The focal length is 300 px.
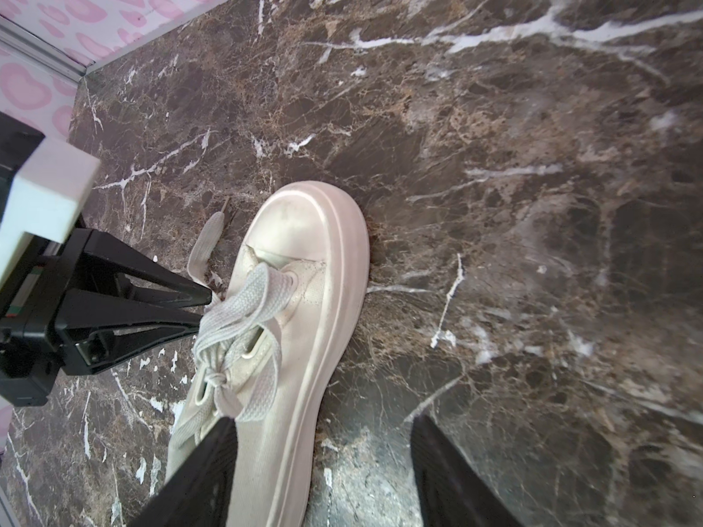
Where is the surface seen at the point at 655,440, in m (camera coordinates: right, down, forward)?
(0.132, 0.072, 0.143)

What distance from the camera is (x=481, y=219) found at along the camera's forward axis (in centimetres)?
18.4

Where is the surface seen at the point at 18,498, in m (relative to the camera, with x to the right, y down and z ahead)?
(-0.530, 0.350, 0.415)

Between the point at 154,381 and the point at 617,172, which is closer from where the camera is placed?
the point at 617,172

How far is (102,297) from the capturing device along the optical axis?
0.513ft

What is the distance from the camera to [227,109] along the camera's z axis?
302 millimetres

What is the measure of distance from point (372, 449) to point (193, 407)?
11.5cm

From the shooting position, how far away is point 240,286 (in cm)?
20.1

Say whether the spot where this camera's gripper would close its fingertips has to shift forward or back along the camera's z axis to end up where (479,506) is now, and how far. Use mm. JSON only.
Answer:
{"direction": "back", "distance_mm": 31}

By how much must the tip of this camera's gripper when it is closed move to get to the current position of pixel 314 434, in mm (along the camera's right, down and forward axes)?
(-16, 63, 114)

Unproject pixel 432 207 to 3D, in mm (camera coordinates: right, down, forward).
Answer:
(51, -34, 197)

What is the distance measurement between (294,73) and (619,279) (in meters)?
0.271

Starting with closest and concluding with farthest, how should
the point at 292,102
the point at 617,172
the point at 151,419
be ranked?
the point at 617,172 < the point at 292,102 < the point at 151,419

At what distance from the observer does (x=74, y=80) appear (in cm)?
54.0

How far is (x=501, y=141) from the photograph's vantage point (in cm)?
18.4

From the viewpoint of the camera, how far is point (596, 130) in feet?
0.544

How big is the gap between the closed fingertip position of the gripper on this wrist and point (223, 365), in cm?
9.7

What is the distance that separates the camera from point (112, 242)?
0.177 meters

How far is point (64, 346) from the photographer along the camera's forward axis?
0.489 feet

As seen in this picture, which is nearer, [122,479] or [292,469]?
[292,469]

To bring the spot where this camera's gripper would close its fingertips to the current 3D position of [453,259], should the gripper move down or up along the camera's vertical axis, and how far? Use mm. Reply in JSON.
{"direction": "up", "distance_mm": 53}

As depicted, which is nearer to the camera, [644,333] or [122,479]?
[644,333]

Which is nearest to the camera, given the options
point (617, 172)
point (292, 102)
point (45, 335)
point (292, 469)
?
point (45, 335)

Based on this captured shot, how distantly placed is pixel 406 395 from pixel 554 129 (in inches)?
6.52

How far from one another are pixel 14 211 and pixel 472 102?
238 millimetres

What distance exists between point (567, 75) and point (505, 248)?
94mm

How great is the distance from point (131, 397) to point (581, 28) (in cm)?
48.1
